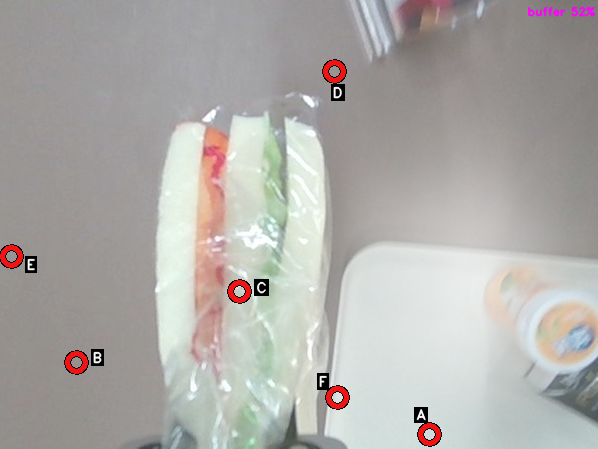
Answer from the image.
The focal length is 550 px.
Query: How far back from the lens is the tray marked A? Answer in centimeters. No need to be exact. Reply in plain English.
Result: Estimated at 46 cm.
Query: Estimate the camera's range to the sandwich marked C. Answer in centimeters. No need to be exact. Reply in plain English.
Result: Roughly 14 cm.
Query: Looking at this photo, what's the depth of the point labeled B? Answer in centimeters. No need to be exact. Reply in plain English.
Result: The camera is 43 cm from the point labeled B.
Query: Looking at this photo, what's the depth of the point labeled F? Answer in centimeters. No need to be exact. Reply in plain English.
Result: 45 cm from the camera.
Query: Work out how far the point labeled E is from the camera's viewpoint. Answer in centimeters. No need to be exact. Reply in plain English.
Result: Close to 42 cm.
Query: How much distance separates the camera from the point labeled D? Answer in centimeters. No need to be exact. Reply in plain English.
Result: Looks like 40 cm.
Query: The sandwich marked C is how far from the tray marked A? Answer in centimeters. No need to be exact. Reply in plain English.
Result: Looks like 37 cm.
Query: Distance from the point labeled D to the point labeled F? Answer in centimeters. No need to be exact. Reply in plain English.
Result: They're about 26 cm apart.
